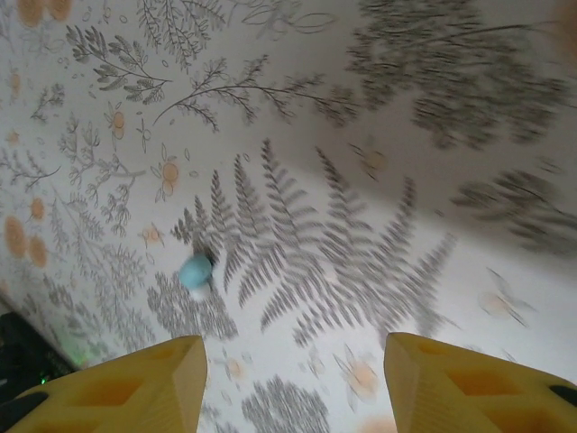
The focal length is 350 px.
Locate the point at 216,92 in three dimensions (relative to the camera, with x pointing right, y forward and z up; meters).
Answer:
(-0.040, 0.188, 0.066)

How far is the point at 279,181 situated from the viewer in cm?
17.6

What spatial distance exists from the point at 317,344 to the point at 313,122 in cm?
10.8

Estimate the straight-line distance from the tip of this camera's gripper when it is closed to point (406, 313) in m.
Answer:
0.077

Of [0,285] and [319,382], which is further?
[0,285]

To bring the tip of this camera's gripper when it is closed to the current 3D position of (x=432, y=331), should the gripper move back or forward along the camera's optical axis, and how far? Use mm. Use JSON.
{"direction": "forward", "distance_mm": 54}

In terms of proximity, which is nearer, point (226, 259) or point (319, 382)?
point (319, 382)

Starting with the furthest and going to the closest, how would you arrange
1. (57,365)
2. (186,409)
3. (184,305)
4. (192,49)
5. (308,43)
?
(57,365) > (184,305) > (192,49) > (308,43) > (186,409)

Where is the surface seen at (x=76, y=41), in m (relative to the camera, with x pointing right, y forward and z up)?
(-0.151, 0.244, 0.123)

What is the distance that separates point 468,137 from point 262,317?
0.433 ft

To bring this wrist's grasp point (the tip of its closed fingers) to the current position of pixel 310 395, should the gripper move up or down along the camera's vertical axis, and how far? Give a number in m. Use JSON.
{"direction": "down", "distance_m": 0.058}

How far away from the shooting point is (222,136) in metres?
0.190

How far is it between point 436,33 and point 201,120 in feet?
0.407

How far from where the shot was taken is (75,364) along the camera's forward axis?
299 millimetres

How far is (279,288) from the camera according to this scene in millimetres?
184

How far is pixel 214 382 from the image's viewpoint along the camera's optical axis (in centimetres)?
21.7

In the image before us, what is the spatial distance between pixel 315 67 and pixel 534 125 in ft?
0.297

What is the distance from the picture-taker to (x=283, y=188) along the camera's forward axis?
17.5 cm

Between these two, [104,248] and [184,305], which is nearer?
[184,305]

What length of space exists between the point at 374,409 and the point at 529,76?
6.01 inches

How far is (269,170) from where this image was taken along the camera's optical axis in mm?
178

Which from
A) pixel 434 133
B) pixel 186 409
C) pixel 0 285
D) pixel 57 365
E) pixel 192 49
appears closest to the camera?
pixel 186 409

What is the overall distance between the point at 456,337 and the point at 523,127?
85 mm

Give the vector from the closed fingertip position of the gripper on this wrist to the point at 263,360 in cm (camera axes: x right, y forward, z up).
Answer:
(-1.6, 10.2, -4.4)

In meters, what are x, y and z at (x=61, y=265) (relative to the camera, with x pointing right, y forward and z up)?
(-0.191, 0.291, -0.041)

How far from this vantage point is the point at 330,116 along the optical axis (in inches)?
6.23

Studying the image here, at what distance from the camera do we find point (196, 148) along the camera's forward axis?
0.200 m
